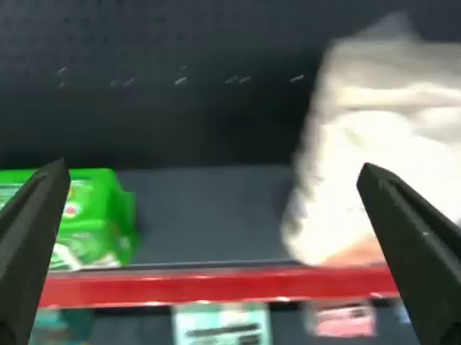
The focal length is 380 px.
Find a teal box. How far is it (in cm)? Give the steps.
Pixel: (223, 329)
Edges: (173, 336), (270, 327)
Apparent size = √((270 − 173)² + (336 − 327)²) = 97 px
Physical size ≈ 17.8 cm
Depth = focal length × physical size / apparent size = 380 × 17.8 / 97 = 69.7 cm
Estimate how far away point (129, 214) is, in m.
0.350
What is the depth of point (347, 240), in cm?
33.1
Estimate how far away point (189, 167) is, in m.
0.471
